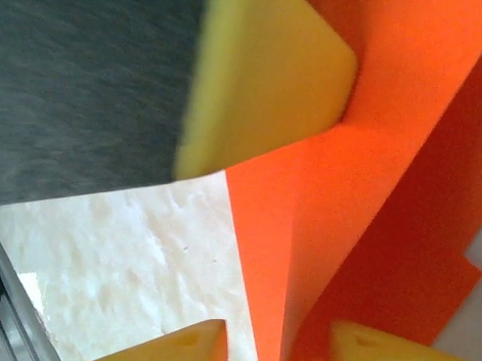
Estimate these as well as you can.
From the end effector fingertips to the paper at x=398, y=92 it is six centimetres.
